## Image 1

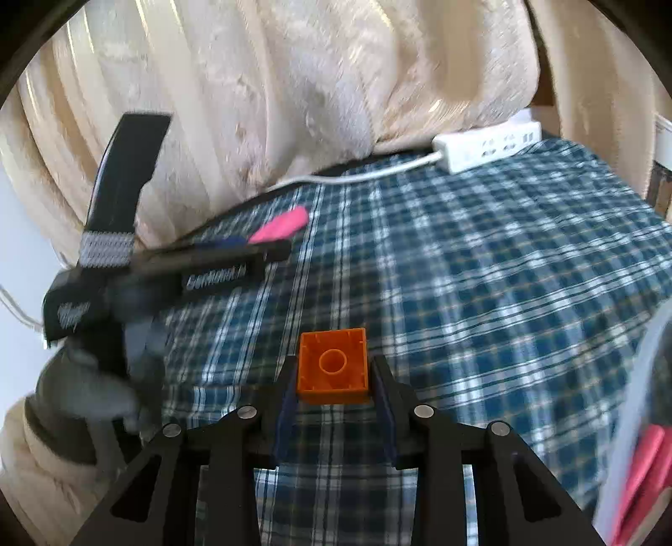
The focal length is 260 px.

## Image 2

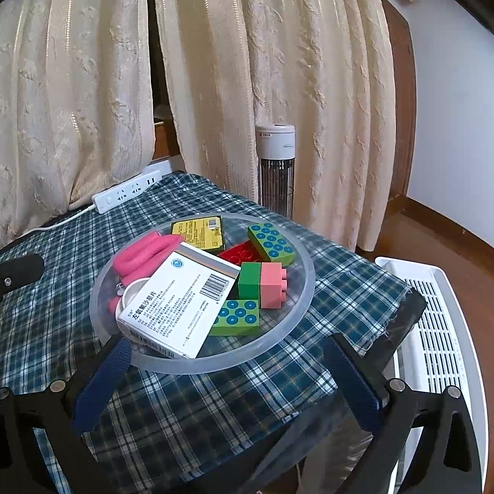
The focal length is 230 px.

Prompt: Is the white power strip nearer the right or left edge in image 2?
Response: left

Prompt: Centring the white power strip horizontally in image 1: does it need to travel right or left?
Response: left

